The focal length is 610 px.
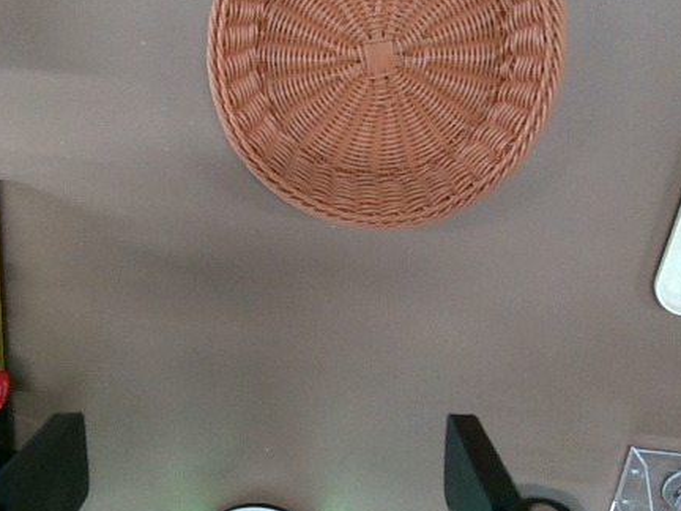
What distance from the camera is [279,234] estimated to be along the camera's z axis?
24.05 inches

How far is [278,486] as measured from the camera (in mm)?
723

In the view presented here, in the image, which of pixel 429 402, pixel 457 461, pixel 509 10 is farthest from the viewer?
pixel 429 402

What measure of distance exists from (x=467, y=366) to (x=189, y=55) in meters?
0.421

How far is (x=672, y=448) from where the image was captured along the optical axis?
69.1 cm

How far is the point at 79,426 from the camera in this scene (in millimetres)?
148

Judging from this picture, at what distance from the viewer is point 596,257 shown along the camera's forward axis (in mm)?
613

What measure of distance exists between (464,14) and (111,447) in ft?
1.967

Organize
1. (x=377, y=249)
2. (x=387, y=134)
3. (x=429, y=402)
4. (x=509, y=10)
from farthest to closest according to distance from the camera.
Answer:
1. (x=429, y=402)
2. (x=377, y=249)
3. (x=387, y=134)
4. (x=509, y=10)

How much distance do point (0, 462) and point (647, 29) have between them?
79.9cm

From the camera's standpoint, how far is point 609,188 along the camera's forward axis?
58.8 cm

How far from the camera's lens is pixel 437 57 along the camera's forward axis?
53.5 centimetres

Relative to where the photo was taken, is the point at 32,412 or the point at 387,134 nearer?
the point at 387,134

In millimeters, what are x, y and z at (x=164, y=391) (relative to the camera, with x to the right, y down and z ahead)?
(-196, 152, 681)

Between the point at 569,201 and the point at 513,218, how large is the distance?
0.055m

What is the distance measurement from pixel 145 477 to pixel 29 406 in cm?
15.8

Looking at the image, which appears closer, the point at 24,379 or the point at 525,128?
the point at 525,128

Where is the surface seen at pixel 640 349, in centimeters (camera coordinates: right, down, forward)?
(31.1, 9.7, 64.9)

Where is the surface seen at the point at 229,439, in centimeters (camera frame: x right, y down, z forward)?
(-12.7, 20.9, 70.1)

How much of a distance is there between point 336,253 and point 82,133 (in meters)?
0.275

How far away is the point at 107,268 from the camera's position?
0.628 m

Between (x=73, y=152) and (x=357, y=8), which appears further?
(x=73, y=152)

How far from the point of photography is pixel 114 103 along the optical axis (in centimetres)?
56.7
